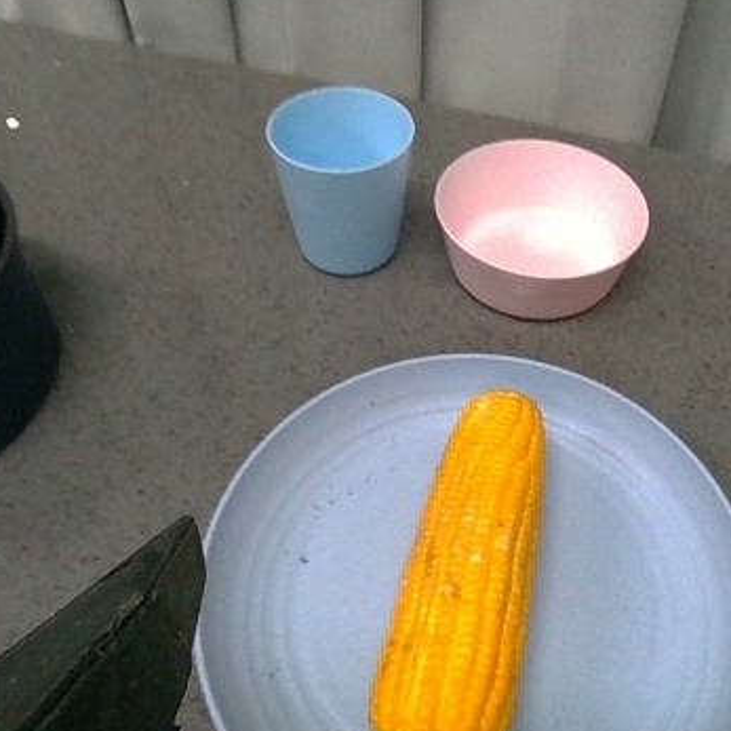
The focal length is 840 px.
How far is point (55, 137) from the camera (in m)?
0.566
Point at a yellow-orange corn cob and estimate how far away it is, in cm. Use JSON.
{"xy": [445, 689], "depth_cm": 28.3}
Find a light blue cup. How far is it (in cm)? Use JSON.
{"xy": [342, 140], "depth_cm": 48.8}
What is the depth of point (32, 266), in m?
0.484
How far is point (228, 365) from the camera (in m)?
0.441
